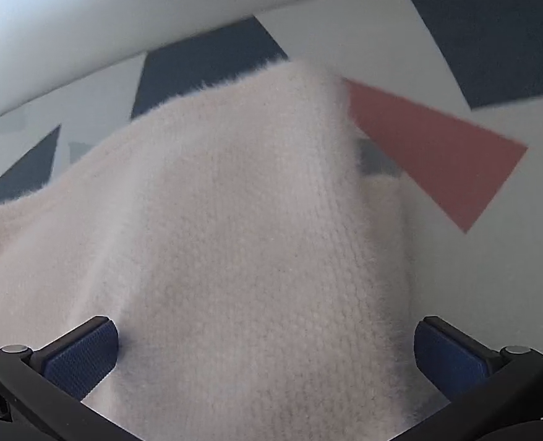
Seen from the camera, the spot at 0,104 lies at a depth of 12.7 in.
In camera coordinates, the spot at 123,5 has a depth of 10.5 in.
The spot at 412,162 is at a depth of 7.6 in.
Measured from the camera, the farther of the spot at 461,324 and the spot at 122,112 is the spot at 122,112.
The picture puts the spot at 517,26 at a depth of 8.2 in.
